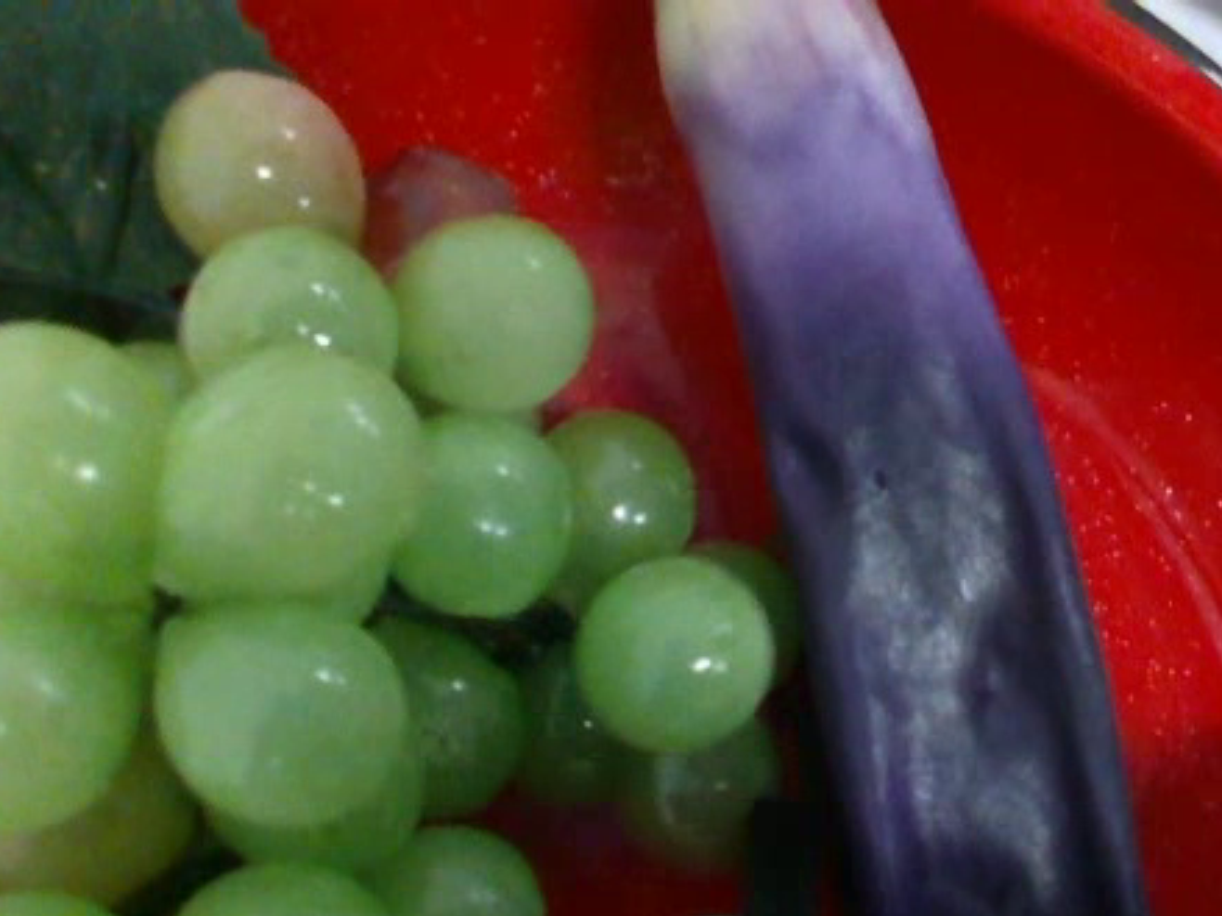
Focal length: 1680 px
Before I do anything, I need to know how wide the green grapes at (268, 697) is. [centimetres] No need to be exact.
2 cm
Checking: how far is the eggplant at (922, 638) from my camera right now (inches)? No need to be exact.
7 in
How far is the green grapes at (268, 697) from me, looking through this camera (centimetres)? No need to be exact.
14 cm
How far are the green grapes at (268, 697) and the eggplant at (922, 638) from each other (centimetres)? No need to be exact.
7 cm
